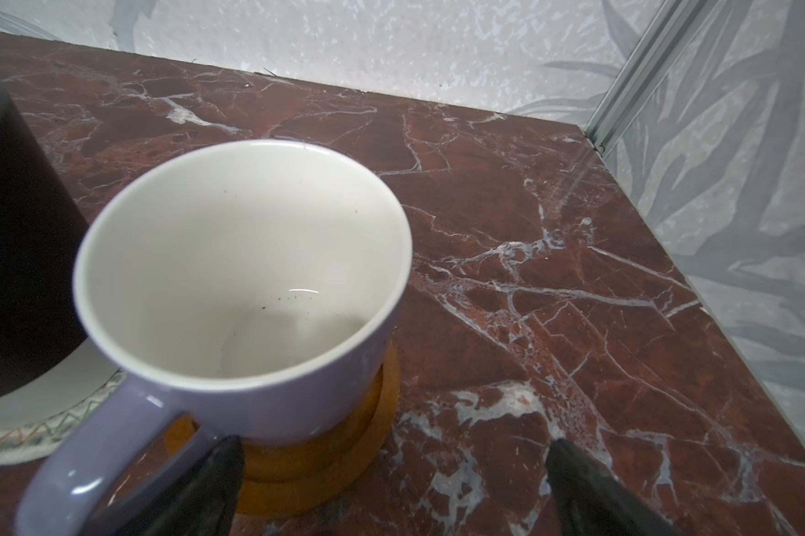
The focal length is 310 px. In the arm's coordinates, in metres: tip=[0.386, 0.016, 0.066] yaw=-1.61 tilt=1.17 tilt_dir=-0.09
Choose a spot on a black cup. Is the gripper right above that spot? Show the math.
Black cup: pixel (25, 225)
Where the gripper would land: (370, 484)
Error right in the image: about -0.109 m
Error up in the image: about 0.047 m
Image right, in the arm's axes = (cos(yaw), sin(yaw)) = (cos(-1.61), sin(-1.61)) = (-0.039, -0.999)
Image up, in the arm's axes = (-sin(yaw), cos(yaw)) = (0.999, -0.039)
Move = error right * image right + error up * image up = -0.109 * (-0.039, -0.999) + 0.047 * (0.999, -0.039) = (0.051, 0.107) m
Target = tip + move = (0.386, 0.016) + (0.051, 0.107) = (0.437, 0.123) m
Distance to move = sqrt(0.051^2 + 0.107^2) = 0.119 m
Lined up (within 0.02 m)? 0.119 >= 0.02, so no
